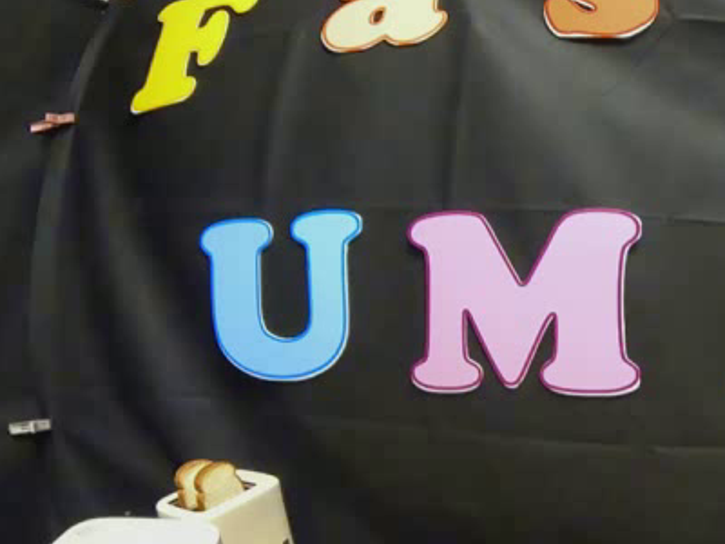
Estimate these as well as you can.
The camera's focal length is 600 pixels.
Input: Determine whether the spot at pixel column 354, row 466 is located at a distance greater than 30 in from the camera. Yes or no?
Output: Yes
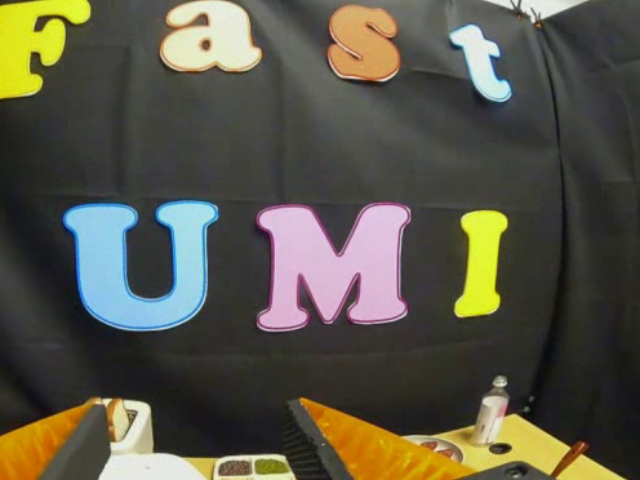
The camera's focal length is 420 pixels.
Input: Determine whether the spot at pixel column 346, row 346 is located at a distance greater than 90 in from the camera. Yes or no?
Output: No
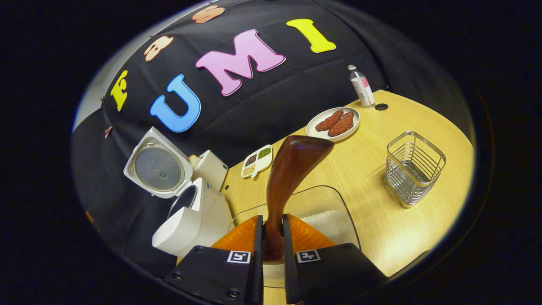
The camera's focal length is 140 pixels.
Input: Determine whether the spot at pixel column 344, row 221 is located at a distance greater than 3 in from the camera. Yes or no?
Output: Yes
